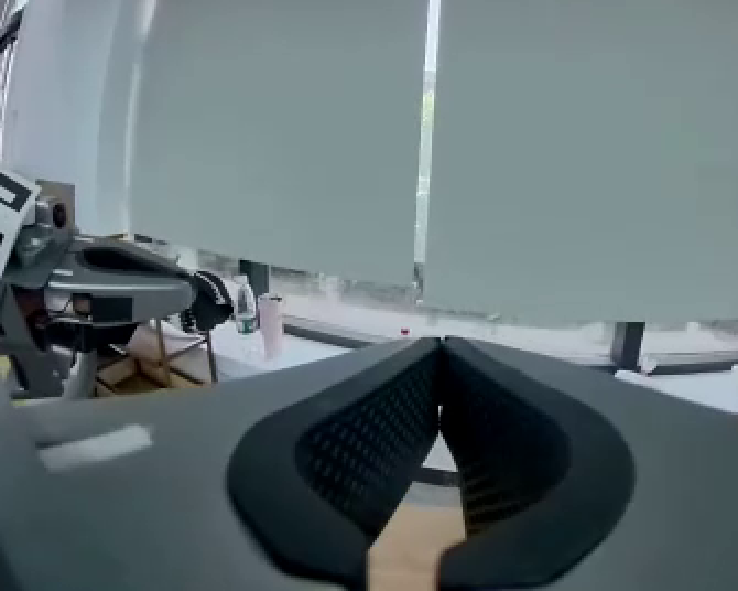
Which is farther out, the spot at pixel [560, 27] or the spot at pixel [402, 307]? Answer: the spot at pixel [402, 307]
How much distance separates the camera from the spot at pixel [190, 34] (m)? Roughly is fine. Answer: approximately 1.3 m
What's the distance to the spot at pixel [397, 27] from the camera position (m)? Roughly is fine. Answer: approximately 1.0 m
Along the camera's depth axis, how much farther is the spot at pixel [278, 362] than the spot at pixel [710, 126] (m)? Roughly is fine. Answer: approximately 0.8 m
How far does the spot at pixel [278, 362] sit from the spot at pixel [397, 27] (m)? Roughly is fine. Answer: approximately 1.4 m
